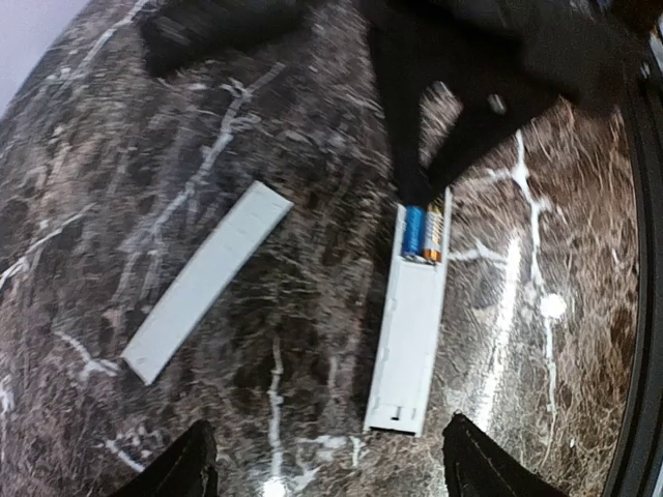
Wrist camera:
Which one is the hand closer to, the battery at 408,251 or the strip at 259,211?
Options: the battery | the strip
the battery
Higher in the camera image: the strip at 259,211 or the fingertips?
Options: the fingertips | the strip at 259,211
the strip at 259,211
